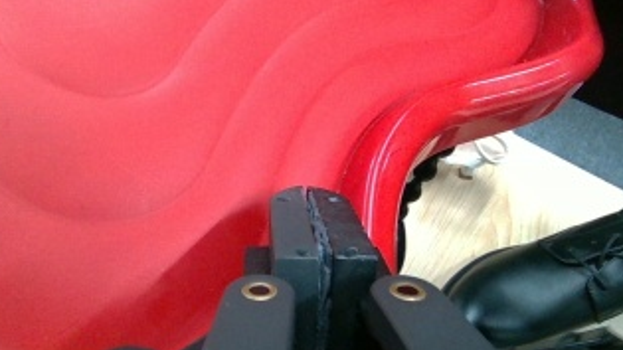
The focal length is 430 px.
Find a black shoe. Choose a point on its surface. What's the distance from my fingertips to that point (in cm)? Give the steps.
Where the fingertips would meet: at (301, 225), depth ≈ 11.2 cm
Black shoe: at (566, 277), depth ≈ 38.6 cm
Ahead = object depth - fingertip depth = 38.6 - 11.2 = 27.4 cm
Right of the fingertips ≈ 26.5 cm
Down from the fingertips ≈ 5.2 cm
Straight-line distance = √(ahead² + right² + down²) = √(27.4² + 26.5² + 5.2²) = 38.5 cm
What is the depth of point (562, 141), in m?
1.450
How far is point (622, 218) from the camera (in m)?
0.399
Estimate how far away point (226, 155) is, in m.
0.133
